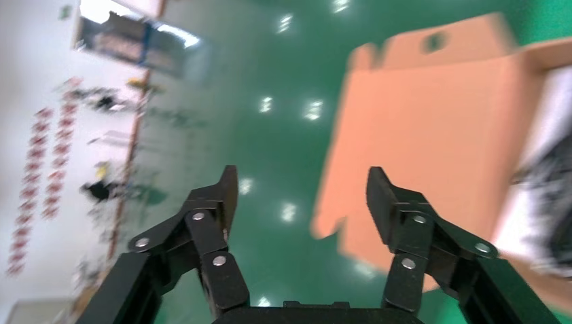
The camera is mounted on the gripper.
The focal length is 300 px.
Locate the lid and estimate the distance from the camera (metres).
column 432, row 135, 0.35 m
